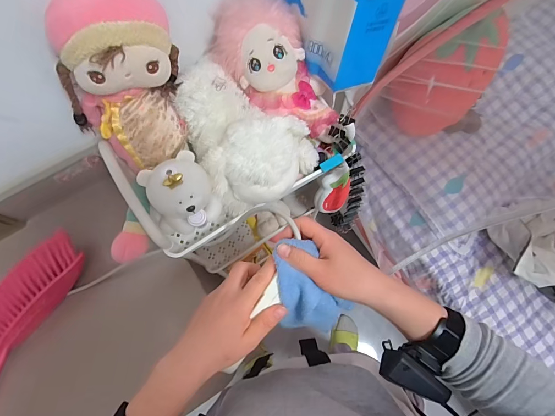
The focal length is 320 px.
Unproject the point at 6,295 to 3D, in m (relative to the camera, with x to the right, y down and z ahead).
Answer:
(-0.430, 0.141, 0.529)

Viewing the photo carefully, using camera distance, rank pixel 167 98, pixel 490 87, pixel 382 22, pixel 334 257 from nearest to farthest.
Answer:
pixel 334 257 → pixel 382 22 → pixel 167 98 → pixel 490 87

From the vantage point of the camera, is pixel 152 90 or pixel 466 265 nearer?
pixel 152 90

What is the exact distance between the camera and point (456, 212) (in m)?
0.81

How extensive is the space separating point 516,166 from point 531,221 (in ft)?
0.55

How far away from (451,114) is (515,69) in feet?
1.03

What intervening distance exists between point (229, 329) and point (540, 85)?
1088mm

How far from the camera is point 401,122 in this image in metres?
0.81

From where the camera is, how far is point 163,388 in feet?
1.05

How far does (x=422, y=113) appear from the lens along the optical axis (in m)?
0.77

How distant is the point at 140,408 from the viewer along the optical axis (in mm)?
315

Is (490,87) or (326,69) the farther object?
(490,87)

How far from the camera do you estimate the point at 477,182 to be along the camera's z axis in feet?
2.70

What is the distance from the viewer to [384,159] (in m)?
0.88

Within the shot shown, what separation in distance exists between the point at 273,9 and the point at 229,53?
8.9cm

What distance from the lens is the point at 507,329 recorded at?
771 millimetres

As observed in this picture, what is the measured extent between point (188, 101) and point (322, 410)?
1.430ft

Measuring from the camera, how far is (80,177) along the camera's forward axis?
1.988 feet

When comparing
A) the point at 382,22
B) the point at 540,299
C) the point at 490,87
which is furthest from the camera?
the point at 490,87

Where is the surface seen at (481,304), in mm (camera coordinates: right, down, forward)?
(542, 256, 799)

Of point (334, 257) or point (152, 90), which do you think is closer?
point (334, 257)

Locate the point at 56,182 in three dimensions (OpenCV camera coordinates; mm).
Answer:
(-387, -43, 588)

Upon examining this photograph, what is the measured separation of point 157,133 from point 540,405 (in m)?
0.54
